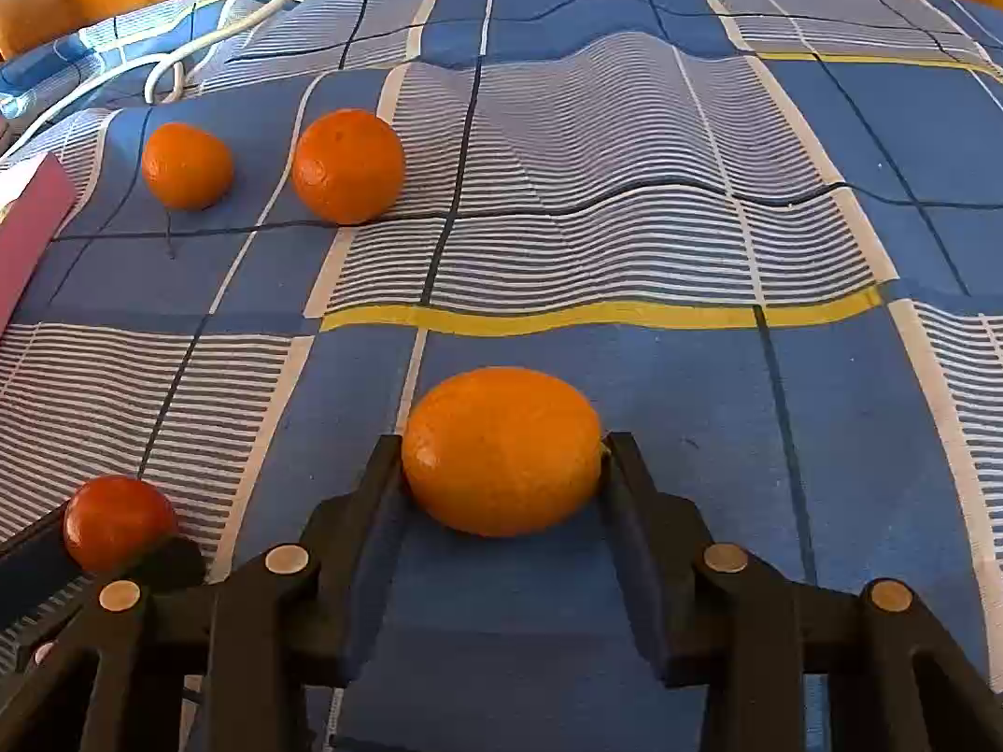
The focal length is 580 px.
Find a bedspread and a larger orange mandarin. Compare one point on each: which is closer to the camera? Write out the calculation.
Bedspread: pixel (901, 287), depth ≈ 13.6 cm
Larger orange mandarin: pixel (502, 451), depth ≈ 10.0 cm
Comparison: 10.0 < 13.6
Closer: larger orange mandarin
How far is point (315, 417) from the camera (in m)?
0.141
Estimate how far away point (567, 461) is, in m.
0.101
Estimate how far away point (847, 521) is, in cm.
10.0
